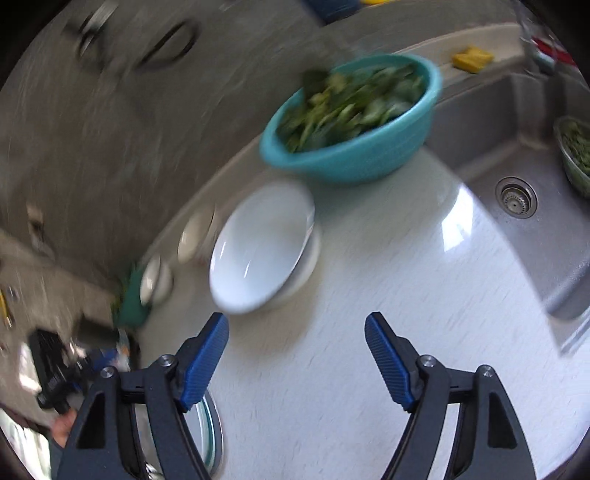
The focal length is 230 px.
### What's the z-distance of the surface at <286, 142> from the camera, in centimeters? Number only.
26.2

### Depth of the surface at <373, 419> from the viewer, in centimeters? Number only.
12.6

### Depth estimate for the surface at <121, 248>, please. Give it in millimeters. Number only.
465

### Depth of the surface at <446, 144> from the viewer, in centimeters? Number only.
29.0

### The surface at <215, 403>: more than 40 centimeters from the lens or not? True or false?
False.

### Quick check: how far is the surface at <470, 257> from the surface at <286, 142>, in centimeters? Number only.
24.0

